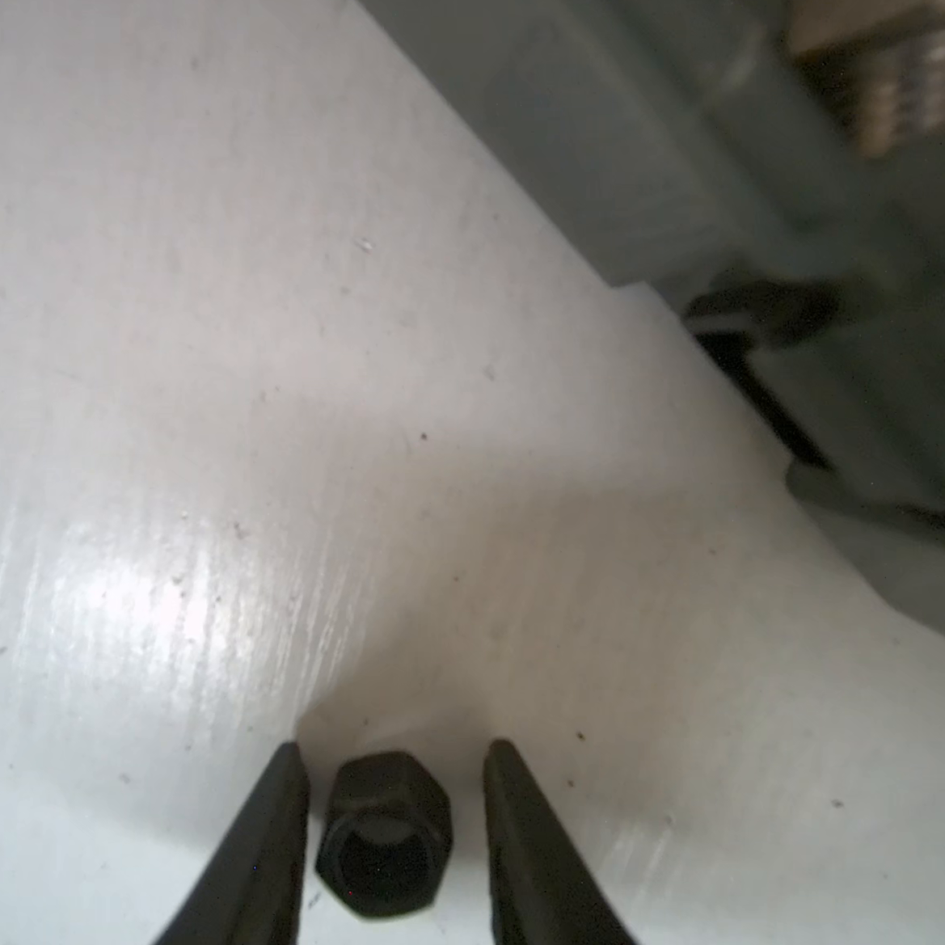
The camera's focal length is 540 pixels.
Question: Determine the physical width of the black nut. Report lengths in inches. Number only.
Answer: 0.8

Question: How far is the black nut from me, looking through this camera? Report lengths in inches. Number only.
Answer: 3.8

